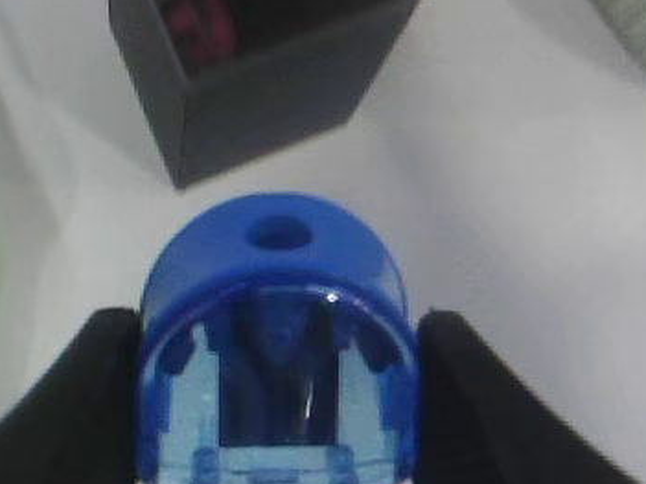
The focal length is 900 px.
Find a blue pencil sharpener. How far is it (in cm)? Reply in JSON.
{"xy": [278, 389], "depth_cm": 10.2}
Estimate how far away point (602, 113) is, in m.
0.354
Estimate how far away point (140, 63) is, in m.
0.290
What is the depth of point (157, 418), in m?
0.104
